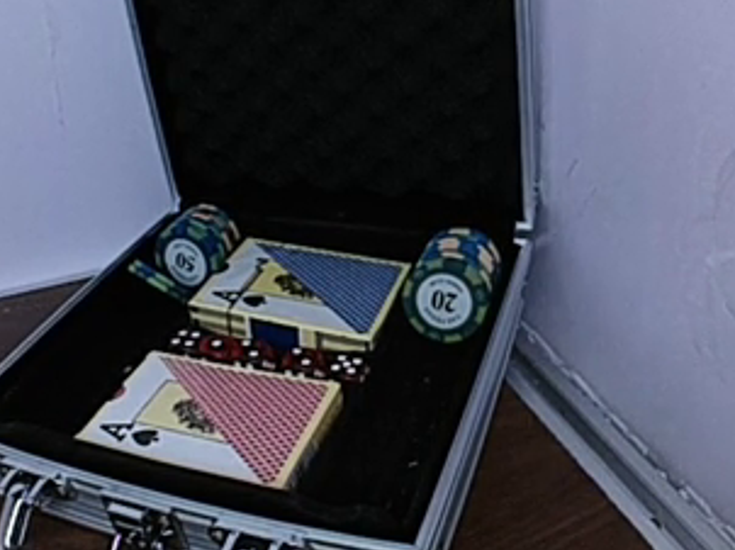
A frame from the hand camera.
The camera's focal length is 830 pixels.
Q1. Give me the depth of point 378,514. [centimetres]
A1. 25.3 centimetres

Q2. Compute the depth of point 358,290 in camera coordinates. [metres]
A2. 0.387 metres

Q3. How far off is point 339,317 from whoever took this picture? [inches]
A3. 14.6 inches

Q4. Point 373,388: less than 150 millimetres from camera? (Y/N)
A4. N

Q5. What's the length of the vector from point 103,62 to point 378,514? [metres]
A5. 0.317 metres

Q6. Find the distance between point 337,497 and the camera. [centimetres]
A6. 28.4 centimetres

